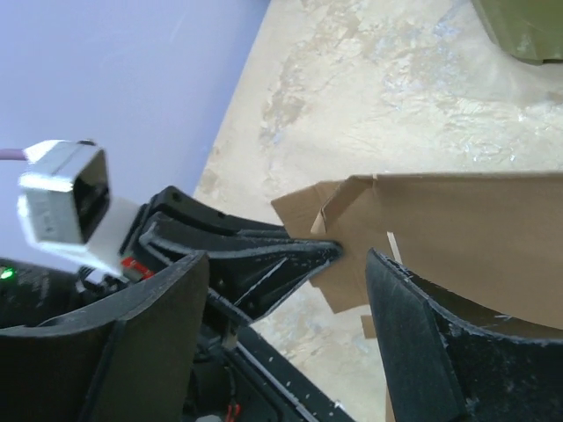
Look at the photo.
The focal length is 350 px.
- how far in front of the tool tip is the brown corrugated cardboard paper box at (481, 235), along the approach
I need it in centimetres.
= 2.4
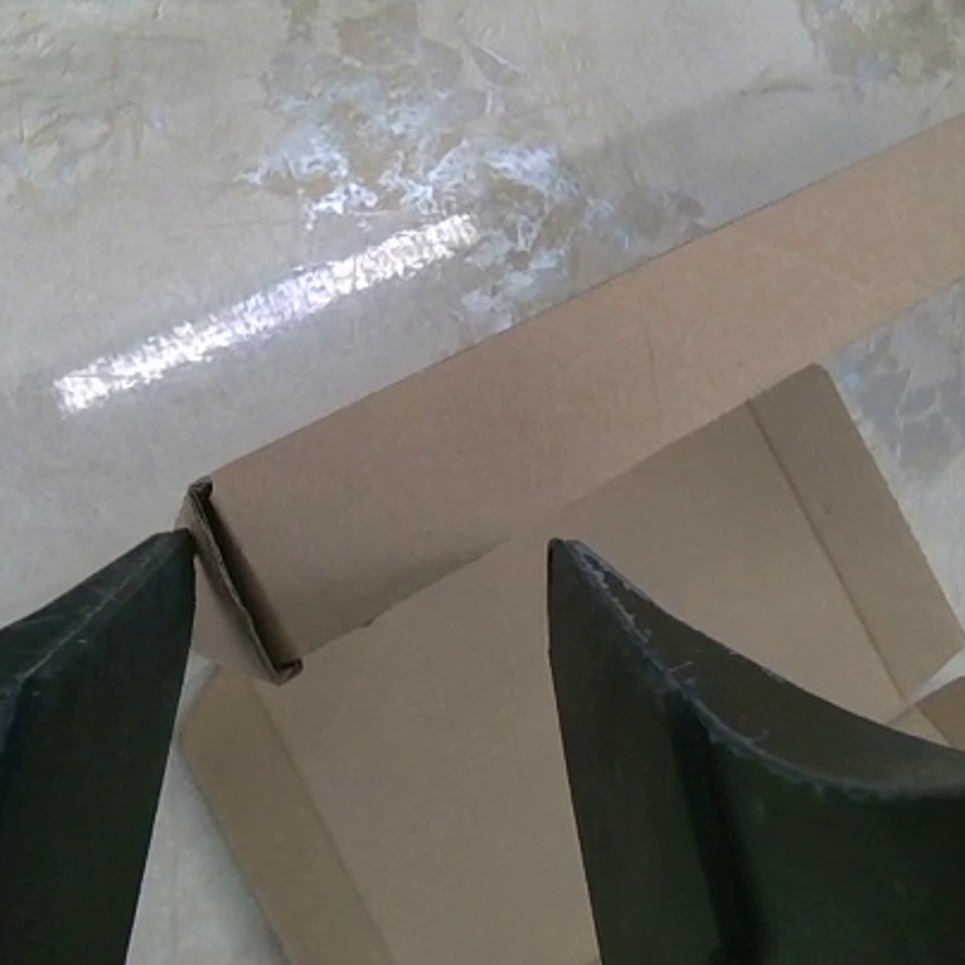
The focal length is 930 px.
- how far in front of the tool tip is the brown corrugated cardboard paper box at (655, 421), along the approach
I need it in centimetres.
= 1.8
